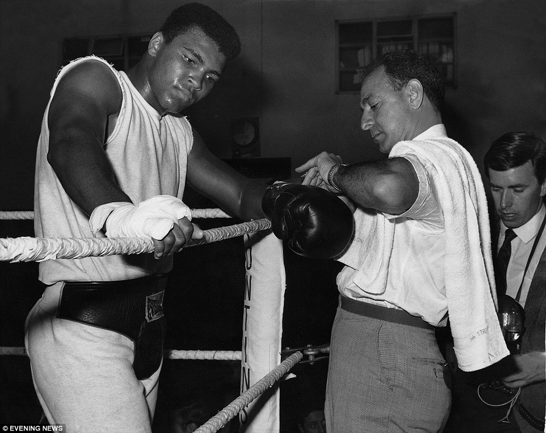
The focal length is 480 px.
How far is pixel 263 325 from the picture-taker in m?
1.07

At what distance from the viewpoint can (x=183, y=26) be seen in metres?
1.09

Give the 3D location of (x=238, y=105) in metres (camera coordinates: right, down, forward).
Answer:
(-0.32, -1.04, 4.53)

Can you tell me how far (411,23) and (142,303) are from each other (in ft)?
14.7

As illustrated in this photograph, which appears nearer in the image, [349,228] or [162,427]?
[349,228]

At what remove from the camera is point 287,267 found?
279 centimetres

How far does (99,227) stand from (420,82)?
0.74 m

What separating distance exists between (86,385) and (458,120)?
4679mm

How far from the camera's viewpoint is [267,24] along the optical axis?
15.8 feet

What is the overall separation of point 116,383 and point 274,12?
15.1ft

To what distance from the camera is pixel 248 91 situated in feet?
15.3

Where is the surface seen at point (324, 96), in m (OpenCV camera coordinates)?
(0.50, -1.14, 4.59)

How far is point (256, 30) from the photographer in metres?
3.89

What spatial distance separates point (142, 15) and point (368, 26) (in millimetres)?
2140

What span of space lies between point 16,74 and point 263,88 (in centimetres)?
267

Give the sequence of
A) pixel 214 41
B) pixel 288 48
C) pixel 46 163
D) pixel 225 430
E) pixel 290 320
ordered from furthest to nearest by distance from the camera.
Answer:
pixel 288 48 > pixel 290 320 > pixel 225 430 > pixel 214 41 > pixel 46 163

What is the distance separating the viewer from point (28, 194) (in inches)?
179

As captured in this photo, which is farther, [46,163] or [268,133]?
[268,133]

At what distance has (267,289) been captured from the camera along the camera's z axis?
1.08 m

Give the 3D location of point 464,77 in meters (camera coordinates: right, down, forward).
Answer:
(1.87, -1.35, 4.69)

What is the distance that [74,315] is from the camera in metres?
0.83

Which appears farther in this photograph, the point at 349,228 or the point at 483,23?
the point at 483,23

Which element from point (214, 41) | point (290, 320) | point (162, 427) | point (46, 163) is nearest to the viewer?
point (46, 163)
